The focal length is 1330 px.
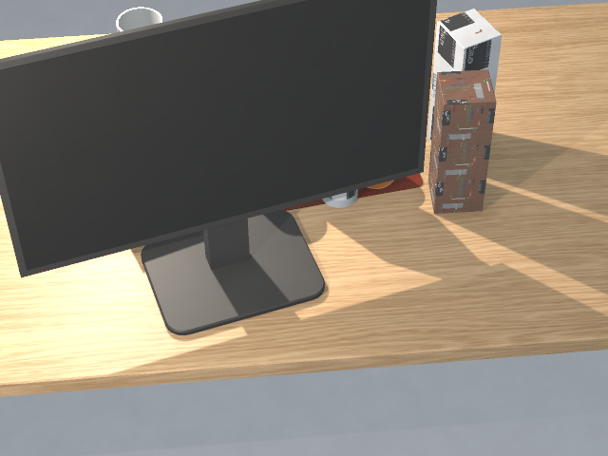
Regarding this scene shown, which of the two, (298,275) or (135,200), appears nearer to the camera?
(135,200)

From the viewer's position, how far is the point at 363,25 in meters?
1.565

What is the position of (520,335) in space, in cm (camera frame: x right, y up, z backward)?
(27.9, -13.9, -172.2)

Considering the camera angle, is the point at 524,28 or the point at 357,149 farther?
the point at 524,28

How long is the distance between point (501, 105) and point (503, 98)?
0.059ft

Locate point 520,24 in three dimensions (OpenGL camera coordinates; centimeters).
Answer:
(35.0, 33.0, -216.1)

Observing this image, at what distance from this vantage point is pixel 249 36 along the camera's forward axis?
1.517 meters

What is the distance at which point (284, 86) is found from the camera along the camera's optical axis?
159.0 centimetres

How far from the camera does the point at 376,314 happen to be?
1748mm

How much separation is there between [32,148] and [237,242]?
351mm

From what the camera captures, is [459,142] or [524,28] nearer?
[459,142]

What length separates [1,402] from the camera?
2661mm

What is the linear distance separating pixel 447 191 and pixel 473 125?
0.405 feet

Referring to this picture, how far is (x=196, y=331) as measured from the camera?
172.5 cm

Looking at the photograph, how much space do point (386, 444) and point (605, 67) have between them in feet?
2.928

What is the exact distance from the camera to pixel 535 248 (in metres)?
1.826

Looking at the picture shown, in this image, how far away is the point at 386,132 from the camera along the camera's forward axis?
1.706m
